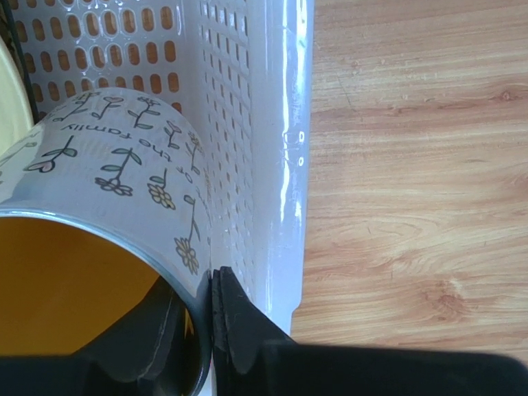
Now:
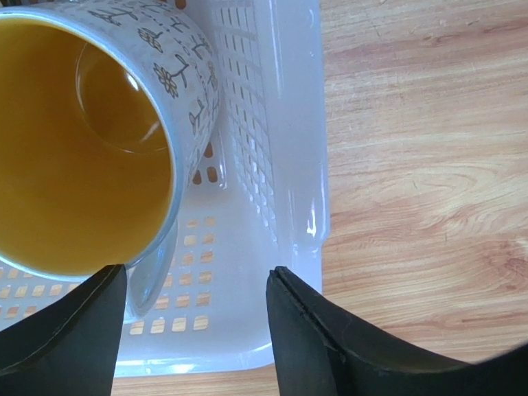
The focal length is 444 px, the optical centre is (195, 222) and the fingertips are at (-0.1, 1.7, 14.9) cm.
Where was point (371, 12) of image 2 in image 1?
[344, 81]
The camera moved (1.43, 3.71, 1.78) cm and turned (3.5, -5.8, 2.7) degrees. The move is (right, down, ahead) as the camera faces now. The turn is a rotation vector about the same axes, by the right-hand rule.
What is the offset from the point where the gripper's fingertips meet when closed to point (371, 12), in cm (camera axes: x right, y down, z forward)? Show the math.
In image 1: (344, 81)
Lens distortion: small
Corrected for the turn = (344, 81) rotated by (-3.5, 5.8, -2.7) degrees = (386, 97)
Shift in y = 97 − 12 = 85 px
Pixels from centre = 97 − 222 = -125 px
Depth = (focal length × move down − pixels from centre × move ahead) / shift = (444 × 3.71 − (-125) × 1.78) / 85 = (1647.24 − (-222.5)) / 85 = 1869.74 / 85 = 22.0 cm
Right of the camera ≈ 8.8 cm
Down from the camera ≈ -10.6 cm
From the fingertips = (right, down, depth) − fingertips = (8.8, -10.6, 22.0) − (-0.1, 1.7, 14.9) = (8.9, -12.3, 7.1) cm
Between the fingers? no
